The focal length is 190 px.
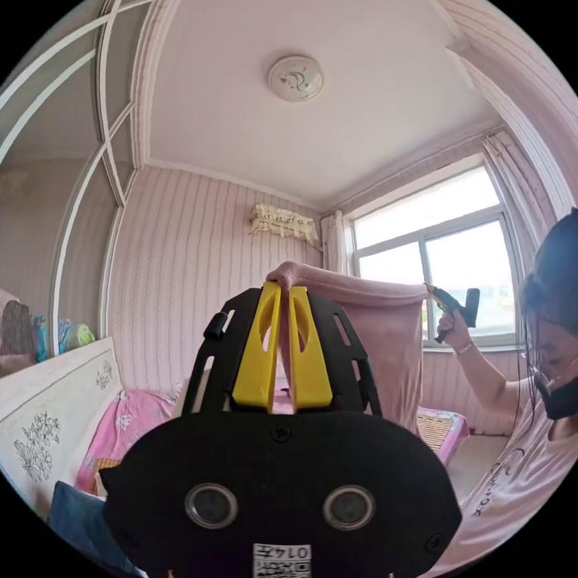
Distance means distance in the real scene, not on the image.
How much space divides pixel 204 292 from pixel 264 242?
118.7cm

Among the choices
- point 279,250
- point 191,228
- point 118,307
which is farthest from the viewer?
point 279,250

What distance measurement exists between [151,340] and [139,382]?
58.1cm

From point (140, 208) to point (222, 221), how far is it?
1199mm

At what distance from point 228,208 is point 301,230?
1.21m

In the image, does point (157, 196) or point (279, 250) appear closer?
point (157, 196)

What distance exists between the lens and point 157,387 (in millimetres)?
1916

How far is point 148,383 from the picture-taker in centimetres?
186.5

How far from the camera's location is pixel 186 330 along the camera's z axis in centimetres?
221.4

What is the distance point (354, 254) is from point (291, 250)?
4.010 feet

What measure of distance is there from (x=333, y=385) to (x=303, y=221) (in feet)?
10.59

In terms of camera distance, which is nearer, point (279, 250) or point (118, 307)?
point (118, 307)

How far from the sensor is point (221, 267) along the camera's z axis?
99.94 inches

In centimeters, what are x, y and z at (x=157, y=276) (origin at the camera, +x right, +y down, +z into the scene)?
(-163.9, -13.7, 208.2)

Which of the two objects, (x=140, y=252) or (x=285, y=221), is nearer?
(x=140, y=252)

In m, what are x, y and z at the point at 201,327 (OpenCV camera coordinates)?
(-1.115, 0.500, 2.298)

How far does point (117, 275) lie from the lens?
1803 mm

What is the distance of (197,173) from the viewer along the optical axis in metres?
2.42

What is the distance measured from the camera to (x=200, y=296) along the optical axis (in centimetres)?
235.8

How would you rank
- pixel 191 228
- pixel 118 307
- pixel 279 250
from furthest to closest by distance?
pixel 279 250
pixel 191 228
pixel 118 307

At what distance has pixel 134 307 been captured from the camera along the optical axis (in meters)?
1.90

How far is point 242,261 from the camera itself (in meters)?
2.71

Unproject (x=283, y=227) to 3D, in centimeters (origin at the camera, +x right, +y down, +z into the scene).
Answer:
(-9.0, -95.8, 292.3)
